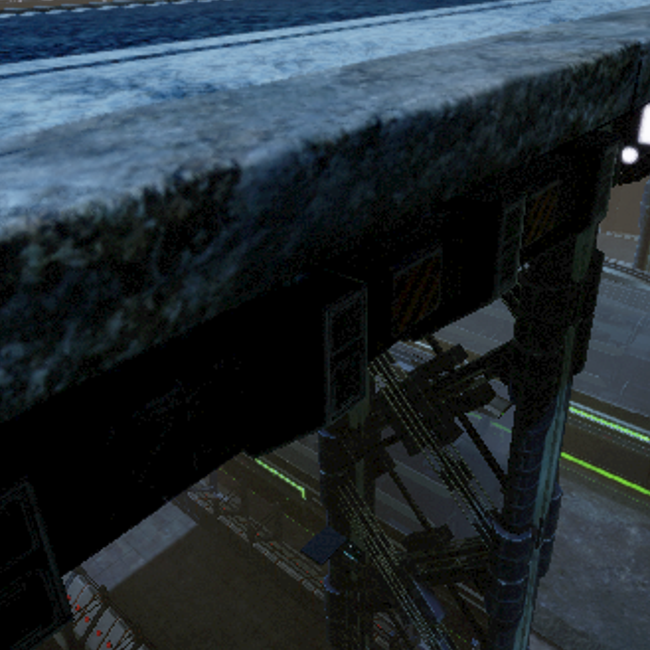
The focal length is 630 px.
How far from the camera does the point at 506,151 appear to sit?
789mm

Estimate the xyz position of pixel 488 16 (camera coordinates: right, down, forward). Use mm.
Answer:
(515, -981, 1954)

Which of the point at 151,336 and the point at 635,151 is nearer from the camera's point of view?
the point at 151,336

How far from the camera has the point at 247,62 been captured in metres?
1.19

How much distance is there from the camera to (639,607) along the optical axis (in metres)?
15.3

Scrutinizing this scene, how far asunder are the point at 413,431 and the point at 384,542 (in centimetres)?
232

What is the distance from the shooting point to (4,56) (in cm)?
148

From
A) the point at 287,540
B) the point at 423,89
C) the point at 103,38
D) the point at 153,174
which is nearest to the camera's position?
the point at 153,174

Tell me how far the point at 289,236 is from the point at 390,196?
14 cm

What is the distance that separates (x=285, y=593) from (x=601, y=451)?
908 cm

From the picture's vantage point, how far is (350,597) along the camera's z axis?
31.9 ft

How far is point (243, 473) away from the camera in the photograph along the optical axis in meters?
16.8

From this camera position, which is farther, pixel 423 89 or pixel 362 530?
pixel 362 530

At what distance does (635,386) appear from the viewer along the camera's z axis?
1831cm

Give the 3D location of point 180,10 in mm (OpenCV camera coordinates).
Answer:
(-809, -1760, 3364)

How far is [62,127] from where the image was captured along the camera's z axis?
23.7 inches

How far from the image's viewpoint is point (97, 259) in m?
0.40

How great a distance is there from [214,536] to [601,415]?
10.2m

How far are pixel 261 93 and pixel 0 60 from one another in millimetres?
1013

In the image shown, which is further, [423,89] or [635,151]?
[635,151]

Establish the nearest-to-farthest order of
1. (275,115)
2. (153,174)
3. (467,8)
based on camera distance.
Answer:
(153,174), (275,115), (467,8)

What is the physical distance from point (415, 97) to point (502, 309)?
18.5 metres

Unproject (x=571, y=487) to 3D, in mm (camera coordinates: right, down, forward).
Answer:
(6899, 4468, 18579)
